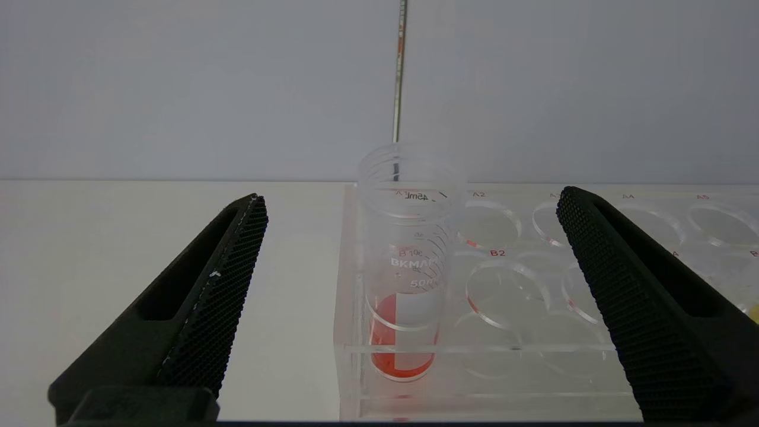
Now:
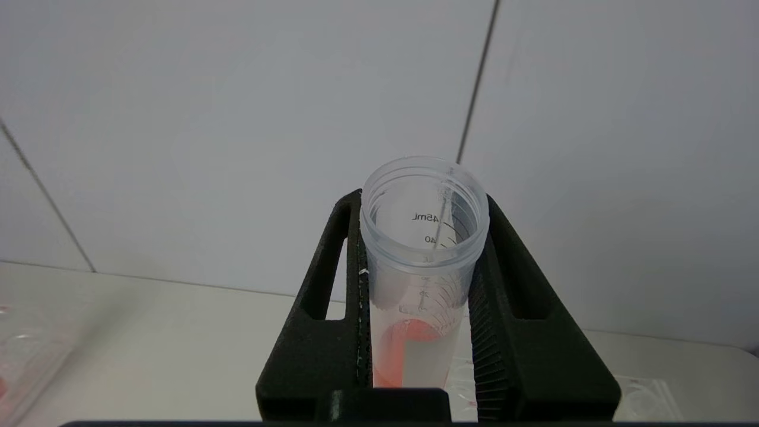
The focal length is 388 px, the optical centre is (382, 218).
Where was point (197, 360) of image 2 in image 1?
[3, 279]
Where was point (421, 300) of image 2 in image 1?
moved
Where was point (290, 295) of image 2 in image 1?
[185, 181]
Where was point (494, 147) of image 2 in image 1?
out of view
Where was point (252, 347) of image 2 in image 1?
[111, 251]
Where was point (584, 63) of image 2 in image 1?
out of view
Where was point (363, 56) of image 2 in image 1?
out of view
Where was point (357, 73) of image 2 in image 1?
out of view
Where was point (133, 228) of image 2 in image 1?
out of view
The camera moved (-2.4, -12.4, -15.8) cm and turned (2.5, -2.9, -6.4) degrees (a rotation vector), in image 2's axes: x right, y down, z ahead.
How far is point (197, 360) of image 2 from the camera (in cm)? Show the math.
In image 1: (3, 279)
Lens distortion: small
Without the rotation = (3, 279) rotated by (-2.5, 2.9, 6.4) degrees = (33, 253)
Shift in x = 33 − 197 = -164 px
Pixels from centre = 33 − 382 = -349 px
Depth = (focal length × move right − pixels from centre × move ahead) ÷ shift = (388 × (-2.4) − (-349) × (-15.8)) ÷ (-164) = (-931.2 − 5514.2) ÷ (-164) = -6445.4 ÷ (-164) = 39.3 cm
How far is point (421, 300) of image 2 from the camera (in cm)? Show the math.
In image 1: it moved, so can't triangulate
Estimated depth ≈ 10.3 cm
